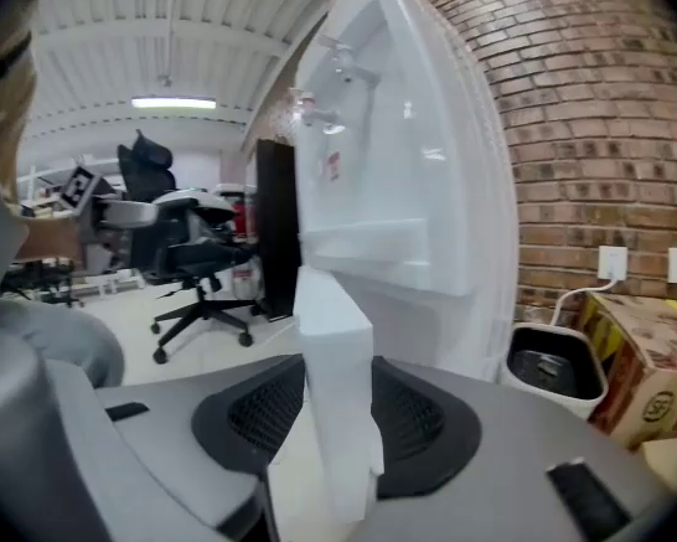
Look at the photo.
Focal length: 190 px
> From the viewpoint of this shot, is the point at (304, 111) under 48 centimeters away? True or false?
true
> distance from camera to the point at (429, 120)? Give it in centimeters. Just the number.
11.3
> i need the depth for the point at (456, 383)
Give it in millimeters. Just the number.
74
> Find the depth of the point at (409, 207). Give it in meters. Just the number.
0.155
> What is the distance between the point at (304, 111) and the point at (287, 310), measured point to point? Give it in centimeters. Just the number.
102.7
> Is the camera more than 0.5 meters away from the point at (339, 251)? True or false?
false
